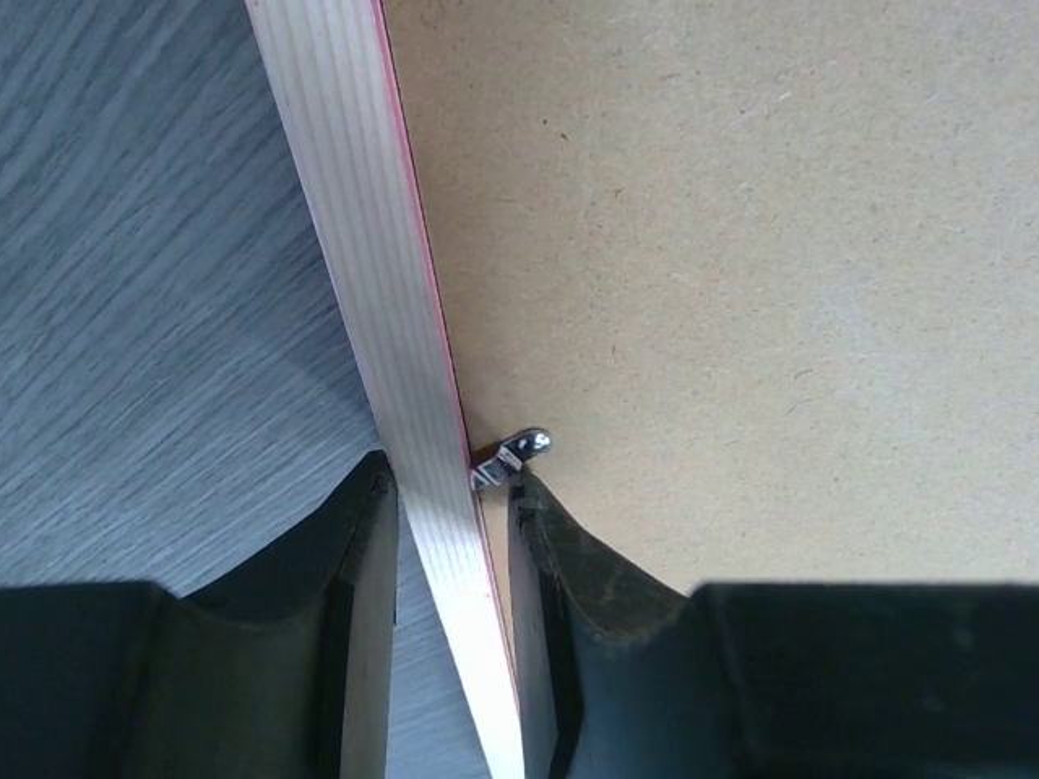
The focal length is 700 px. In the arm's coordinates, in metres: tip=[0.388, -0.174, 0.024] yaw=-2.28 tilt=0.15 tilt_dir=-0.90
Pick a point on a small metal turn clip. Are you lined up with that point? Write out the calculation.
Small metal turn clip: pixel (531, 442)
Going straight down, the gripper lands at: (457, 477)
Error right in the picture ≈ 0.016 m
Error up in the picture ≈ 0.008 m
Picture right, in the arm's axes = (cos(yaw), sin(yaw)) = (cos(-2.28), sin(-2.28)) = (-0.651, -0.759)
Picture up, in the arm's axes = (-sin(yaw), cos(yaw)) = (0.759, -0.651)
Move = error right × picture right + error up × picture up = 0.016 × (-0.651, -0.759) + 0.008 × (0.759, -0.651) = (-0.004, -0.017) m
New position = tip + move = (0.388, -0.174) + (-0.004, -0.017) = (0.384, -0.191) m
Length of the move = √((-0.004)² + (-0.017)²) = 0.017 m
Lined up (within 0.02 m)? 0.017 < 0.02, so yes
